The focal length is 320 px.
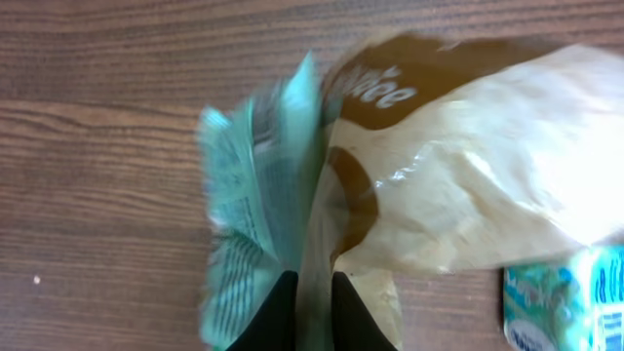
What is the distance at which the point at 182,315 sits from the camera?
19.7cm

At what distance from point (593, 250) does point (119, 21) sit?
0.273 metres

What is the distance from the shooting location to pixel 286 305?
0.234ft

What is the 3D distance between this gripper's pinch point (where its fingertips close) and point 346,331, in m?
0.035

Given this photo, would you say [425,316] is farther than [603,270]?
Yes

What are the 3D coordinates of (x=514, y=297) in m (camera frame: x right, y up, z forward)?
(0.114, -0.069, 0.178)

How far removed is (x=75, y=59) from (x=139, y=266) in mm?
130

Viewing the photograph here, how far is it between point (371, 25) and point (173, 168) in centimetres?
14.5

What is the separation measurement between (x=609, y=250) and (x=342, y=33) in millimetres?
169

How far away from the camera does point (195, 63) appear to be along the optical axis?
0.186 m

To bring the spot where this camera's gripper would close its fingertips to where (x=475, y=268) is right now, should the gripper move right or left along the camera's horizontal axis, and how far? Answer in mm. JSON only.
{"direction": "right", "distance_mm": 99}

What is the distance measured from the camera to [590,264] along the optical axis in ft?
0.456

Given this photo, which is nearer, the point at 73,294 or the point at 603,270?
the point at 603,270

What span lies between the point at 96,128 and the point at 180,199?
66mm

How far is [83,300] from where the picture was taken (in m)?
0.197

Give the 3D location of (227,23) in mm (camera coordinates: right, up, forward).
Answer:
(-50, 89, 184)

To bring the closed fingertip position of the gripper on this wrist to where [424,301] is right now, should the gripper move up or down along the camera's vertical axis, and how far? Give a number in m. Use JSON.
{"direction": "down", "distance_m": 0.044}

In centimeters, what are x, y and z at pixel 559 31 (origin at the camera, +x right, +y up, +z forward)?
(14.3, 8.4, 18.2)

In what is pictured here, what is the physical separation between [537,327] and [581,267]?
0.043 m

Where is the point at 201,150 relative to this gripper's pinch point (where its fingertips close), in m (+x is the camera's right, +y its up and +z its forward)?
(-0.066, 0.049, 0.094)

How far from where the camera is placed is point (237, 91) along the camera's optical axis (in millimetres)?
187

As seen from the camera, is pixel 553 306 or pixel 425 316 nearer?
pixel 553 306

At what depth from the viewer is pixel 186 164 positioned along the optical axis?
190 millimetres

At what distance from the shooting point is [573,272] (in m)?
0.142

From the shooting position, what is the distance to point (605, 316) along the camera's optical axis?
0.139m
